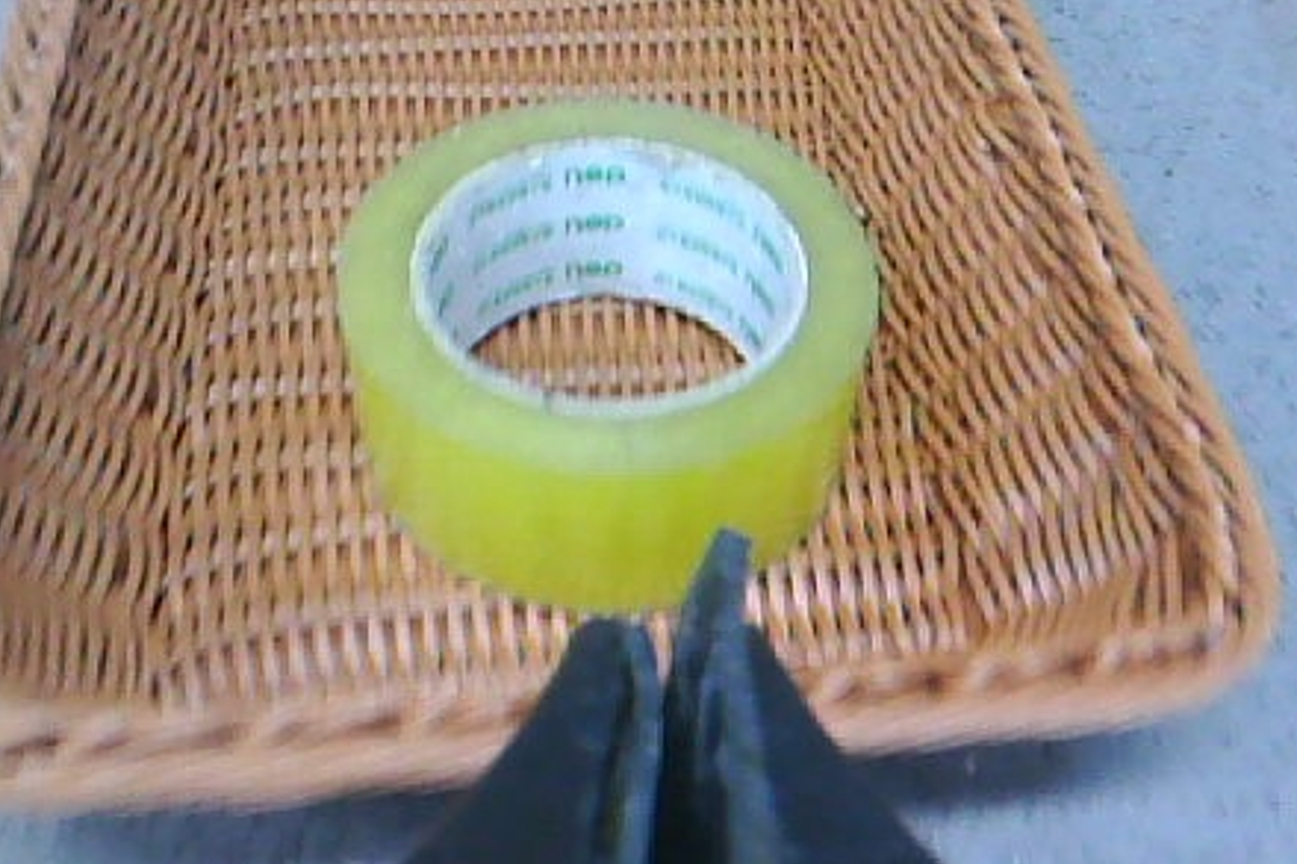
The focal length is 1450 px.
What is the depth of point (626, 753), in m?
0.093
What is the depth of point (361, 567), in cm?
30.8
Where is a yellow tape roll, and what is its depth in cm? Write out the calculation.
Location: (567, 499)
Edges: (352, 355), (865, 355)
Size in the image = 865 - 352 = 513 px
Physical size ≈ 9.9 cm
Depth = focal length * physical size / size in the image = 1450 * 9.9 / 513 = 28.0 cm
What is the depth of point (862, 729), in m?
0.232
